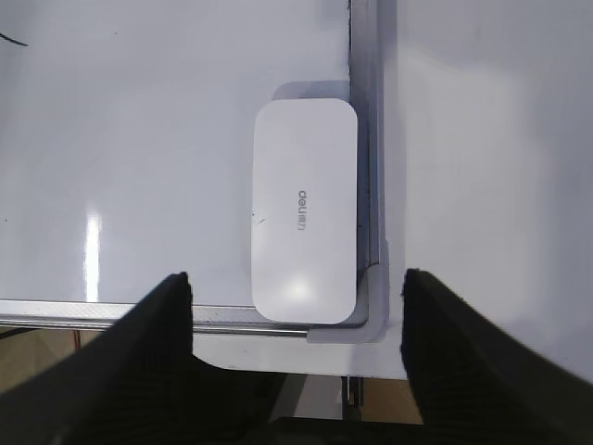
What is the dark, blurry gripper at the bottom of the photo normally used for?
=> It is used for grasping and holding objects.
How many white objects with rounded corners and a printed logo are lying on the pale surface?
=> There is one.
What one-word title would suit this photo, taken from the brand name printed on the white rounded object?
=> Deli
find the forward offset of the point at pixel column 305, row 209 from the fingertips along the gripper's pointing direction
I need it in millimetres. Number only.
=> 137
